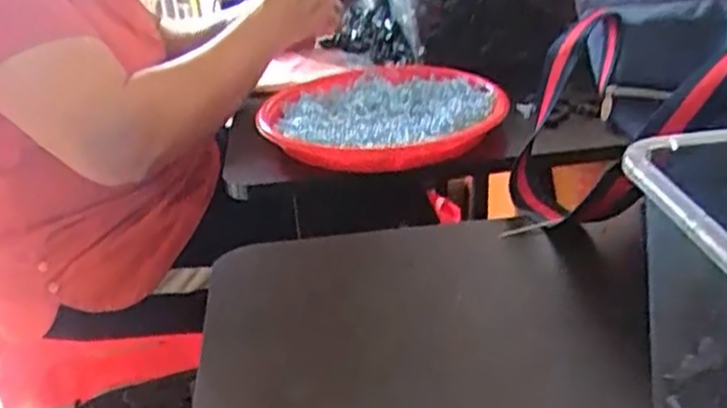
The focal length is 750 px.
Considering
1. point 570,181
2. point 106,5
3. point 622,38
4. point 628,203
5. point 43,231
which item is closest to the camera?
point 628,203

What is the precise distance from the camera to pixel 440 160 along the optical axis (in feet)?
2.219

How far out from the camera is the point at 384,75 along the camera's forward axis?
0.862 metres

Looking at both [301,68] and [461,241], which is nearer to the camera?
[461,241]

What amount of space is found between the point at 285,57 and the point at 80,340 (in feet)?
1.536

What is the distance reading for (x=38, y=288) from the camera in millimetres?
892

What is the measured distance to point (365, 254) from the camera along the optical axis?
22.05 inches

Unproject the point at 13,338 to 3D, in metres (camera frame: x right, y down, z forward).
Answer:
(-0.446, 0.171, 0.943)

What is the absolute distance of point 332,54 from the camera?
1.034m

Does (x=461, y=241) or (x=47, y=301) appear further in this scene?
(x=47, y=301)

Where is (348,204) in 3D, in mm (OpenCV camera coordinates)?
(-14, 0, 685)

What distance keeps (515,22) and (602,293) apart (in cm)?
44.8

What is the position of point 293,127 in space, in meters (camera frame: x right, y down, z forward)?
(-0.069, -0.076, 0.736)

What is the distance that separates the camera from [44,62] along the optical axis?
750mm

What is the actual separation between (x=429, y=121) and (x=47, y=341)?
0.609 meters

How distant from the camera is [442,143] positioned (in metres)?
0.655

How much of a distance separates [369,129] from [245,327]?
0.800 ft

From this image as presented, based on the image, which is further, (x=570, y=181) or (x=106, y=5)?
(x=106, y=5)

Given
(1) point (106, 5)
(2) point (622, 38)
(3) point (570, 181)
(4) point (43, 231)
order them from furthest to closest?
(1) point (106, 5) → (4) point (43, 231) → (3) point (570, 181) → (2) point (622, 38)

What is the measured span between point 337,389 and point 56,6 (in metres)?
0.487

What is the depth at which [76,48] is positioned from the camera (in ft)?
2.440

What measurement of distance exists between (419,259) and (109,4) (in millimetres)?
605

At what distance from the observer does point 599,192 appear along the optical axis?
49.3 cm
